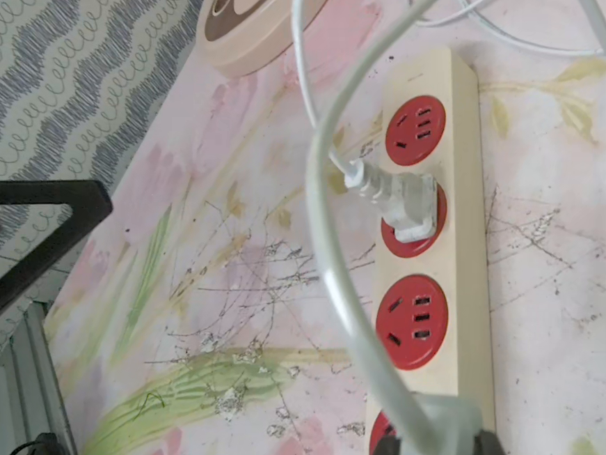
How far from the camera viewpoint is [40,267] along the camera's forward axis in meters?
0.248

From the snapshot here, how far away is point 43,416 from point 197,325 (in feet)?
0.748

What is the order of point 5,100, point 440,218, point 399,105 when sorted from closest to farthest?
point 440,218 < point 399,105 < point 5,100

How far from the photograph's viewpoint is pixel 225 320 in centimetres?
35.6

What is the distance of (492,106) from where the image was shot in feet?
0.768

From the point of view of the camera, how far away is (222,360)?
34.2 cm

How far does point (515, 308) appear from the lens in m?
0.192

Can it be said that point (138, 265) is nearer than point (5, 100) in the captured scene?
Yes

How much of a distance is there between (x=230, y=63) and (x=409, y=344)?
336mm

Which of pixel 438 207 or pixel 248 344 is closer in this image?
pixel 438 207

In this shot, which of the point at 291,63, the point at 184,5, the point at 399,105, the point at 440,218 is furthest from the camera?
the point at 184,5

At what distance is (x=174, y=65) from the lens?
637mm

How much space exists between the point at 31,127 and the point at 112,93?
0.275 ft

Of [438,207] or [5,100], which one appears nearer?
[438,207]

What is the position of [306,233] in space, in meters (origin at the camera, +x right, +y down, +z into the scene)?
(0.005, 0.003, 0.319)

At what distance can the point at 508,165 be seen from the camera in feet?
0.705

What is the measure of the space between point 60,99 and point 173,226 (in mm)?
236

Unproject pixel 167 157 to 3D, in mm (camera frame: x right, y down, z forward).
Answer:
(-129, -68, 527)

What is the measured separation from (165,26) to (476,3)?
455 mm

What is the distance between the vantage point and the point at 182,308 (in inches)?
15.86

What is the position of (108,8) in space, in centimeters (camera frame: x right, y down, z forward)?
(-20.7, -23.1, 58.4)

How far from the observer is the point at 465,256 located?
0.197 metres

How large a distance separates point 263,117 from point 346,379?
0.232 m
